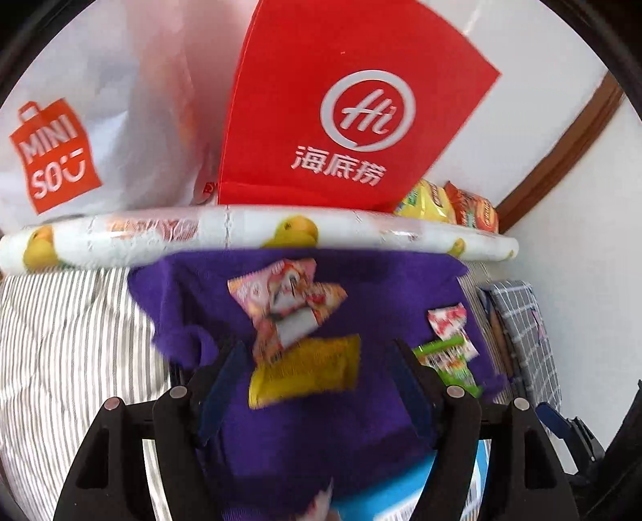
Operator: Roughly how much farther back than the spot at pixel [288, 451] is the spot at pixel [495, 335]? Round it.
Robot: 7in
Operator: Find which of the spot at pixel [210, 384] and the spot at pixel [462, 114] lies farther from the camera.
Robot: the spot at pixel [462, 114]
Operator: If you measured straight from the spot at pixel [210, 384] to the spot at pixel [127, 246] with a ruler, what would you get? Round it.
Robot: 6in
